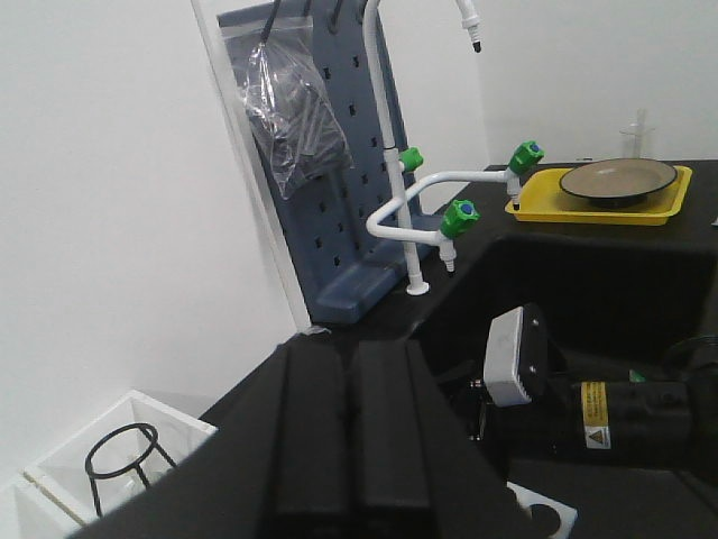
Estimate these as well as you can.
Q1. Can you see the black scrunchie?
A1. no

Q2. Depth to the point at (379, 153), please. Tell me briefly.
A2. Approximately 113.2 centimetres.

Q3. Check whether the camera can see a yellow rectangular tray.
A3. yes

